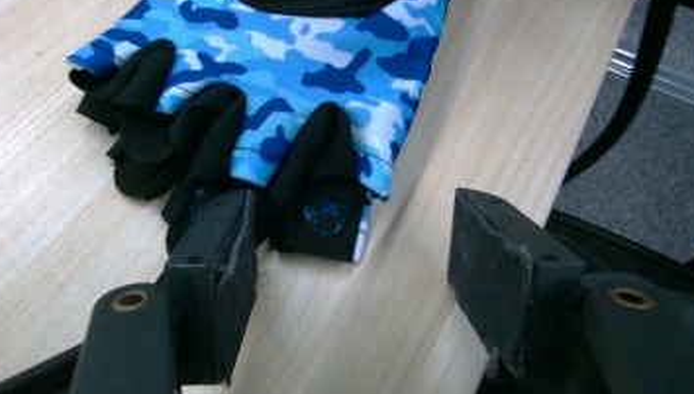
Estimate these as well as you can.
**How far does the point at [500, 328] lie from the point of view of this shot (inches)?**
3.1

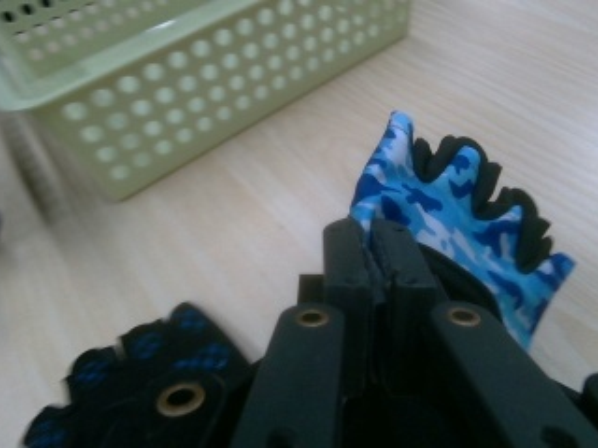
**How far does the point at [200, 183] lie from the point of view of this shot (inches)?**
10.6

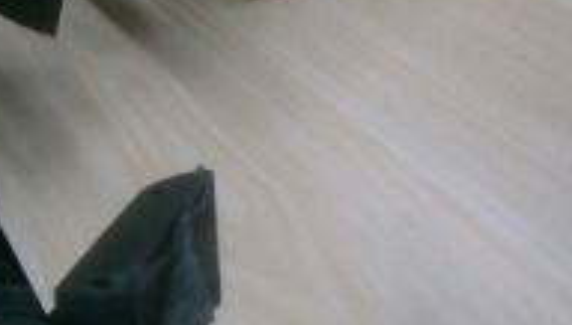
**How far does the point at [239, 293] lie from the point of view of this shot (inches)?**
7.3

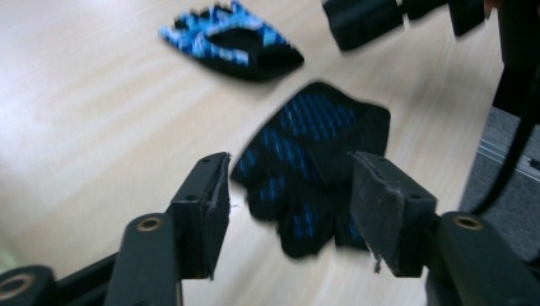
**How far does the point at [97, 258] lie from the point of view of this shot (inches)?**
5.5

